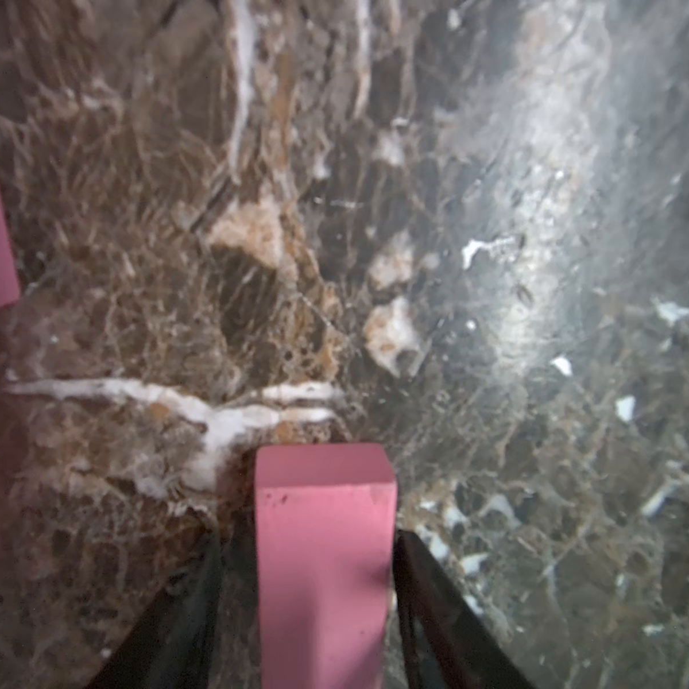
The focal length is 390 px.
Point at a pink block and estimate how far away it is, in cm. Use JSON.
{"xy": [325, 489], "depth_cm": 7.4}
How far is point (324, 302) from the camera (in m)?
0.08
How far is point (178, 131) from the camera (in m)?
0.07
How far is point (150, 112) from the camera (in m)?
0.07
